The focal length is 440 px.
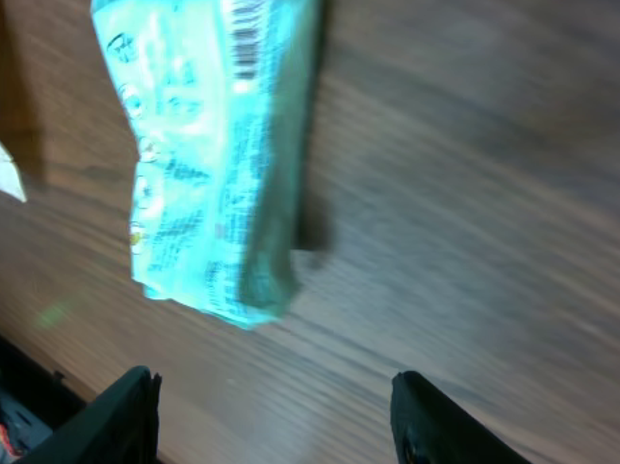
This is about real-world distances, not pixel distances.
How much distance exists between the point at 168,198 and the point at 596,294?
14.0 cm

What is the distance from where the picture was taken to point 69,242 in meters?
0.233

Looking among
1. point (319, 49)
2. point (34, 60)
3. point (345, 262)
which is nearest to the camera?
point (319, 49)

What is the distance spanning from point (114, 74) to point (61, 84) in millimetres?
60

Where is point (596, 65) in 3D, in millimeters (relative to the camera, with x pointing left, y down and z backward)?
(-70, -41, -110)

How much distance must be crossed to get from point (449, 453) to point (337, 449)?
0.532 feet

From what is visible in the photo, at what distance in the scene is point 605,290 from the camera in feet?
0.432

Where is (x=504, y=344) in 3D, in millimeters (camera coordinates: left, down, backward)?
(-66, 38, -152)

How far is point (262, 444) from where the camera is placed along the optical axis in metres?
0.235

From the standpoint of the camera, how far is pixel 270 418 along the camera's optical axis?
22.3 cm

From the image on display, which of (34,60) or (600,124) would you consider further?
(34,60)

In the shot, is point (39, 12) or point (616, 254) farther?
point (39, 12)

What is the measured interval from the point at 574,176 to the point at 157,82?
5.01 inches

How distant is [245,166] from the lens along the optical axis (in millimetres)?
135

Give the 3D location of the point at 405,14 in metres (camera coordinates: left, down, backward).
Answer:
(-0.026, -0.060, -0.122)

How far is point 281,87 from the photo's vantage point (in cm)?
12.4

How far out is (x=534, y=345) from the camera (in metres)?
0.148

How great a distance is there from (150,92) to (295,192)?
0.059m

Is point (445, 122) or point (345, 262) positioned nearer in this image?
point (445, 122)

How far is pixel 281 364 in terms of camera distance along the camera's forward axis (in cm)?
20.3

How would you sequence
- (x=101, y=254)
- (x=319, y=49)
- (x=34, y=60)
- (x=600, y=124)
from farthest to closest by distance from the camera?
(x=101, y=254) → (x=34, y=60) → (x=319, y=49) → (x=600, y=124)

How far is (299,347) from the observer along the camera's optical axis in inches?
7.61

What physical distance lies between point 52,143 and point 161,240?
0.097 metres
